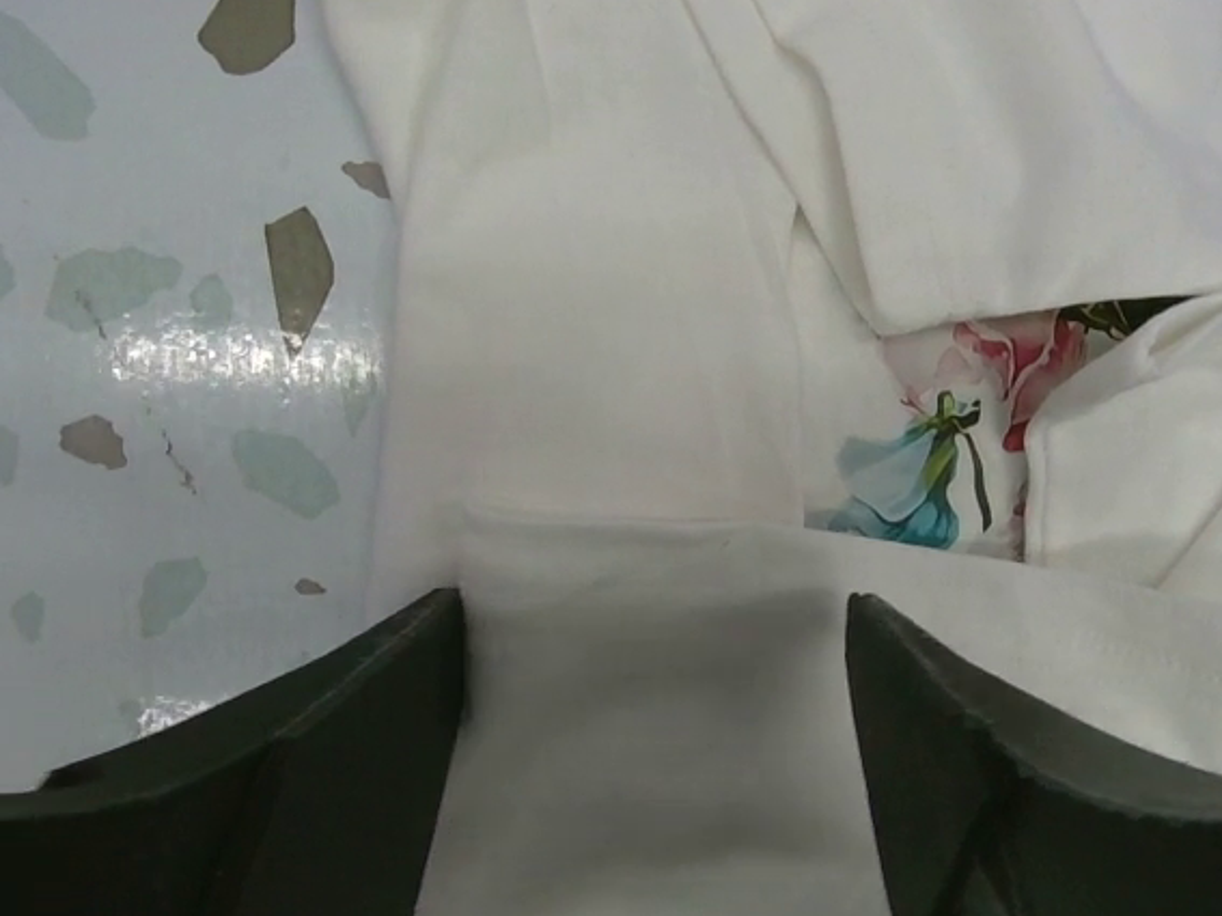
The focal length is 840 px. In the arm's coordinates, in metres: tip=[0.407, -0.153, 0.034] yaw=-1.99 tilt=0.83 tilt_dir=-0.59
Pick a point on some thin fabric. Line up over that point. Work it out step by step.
Thin fabric: pixel (798, 240)
Where the gripper would land: (652, 607)
Error right in the image ≈ 0.031 m
Error up in the image ≈ 0.072 m
Image right, in the arm's axes = (cos(yaw), sin(yaw)) = (cos(-1.99), sin(-1.99)) = (-0.407, -0.913)
Image up, in the arm's axes = (-sin(yaw), cos(yaw)) = (0.913, -0.407)
Move = error right × image right + error up × image up = 0.031 × (-0.407, -0.913) + 0.072 × (0.913, -0.407) = (0.053, -0.058) m
New position = tip + move = (0.407, -0.153) + (0.053, -0.058) = (0.460, -0.211) m
Distance to move = √(0.053² + (-0.058)²) = 0.079 m
Lined up already (within 0.02 m)? 0.079 ≥ 0.02, so no
